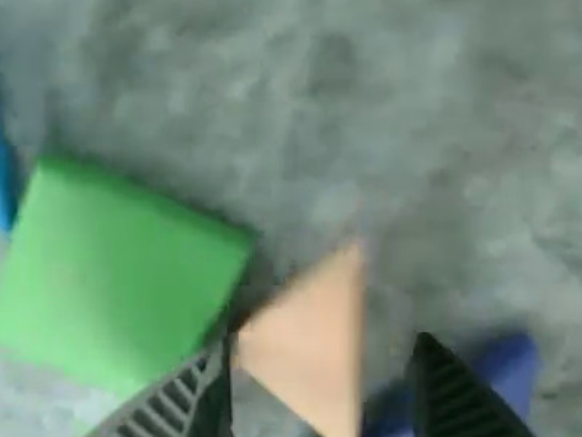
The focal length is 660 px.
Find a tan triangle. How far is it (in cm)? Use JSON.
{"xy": [301, 344], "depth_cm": 11.9}
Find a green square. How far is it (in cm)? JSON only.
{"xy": [117, 278], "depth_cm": 11.0}
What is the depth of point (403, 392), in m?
0.135
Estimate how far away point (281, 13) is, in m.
0.091
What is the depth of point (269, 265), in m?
0.115
